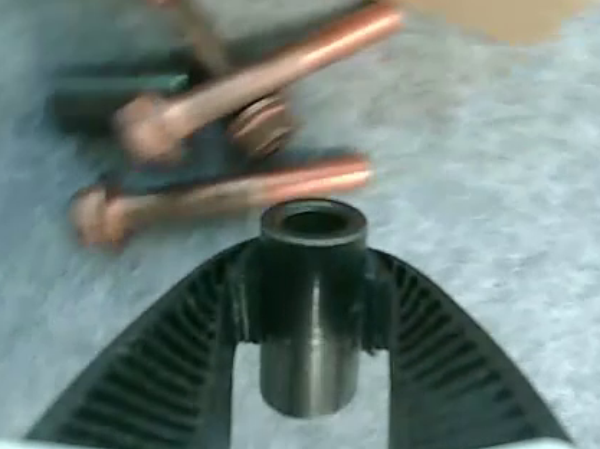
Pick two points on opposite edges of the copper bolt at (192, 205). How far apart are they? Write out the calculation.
Actual span ≈ 7.0 cm
Endpoints: (71, 219), (357, 187)
Apparent span = √((357 − 71)² + (219 − 187)²) = 288 px
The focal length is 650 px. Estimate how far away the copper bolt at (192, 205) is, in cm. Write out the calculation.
Depth = focal length × actual span ÷ apparent span = 650 × 7.0 ÷ 288 = 15.8 cm
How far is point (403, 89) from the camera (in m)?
0.175
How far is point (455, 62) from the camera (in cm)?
17.6
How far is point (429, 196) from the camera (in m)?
0.172
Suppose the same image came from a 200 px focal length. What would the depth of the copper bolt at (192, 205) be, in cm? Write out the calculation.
Depth = focal length × actual span ÷ apparent span = 200 × 7.0 ÷ 288 = 4.9 cm
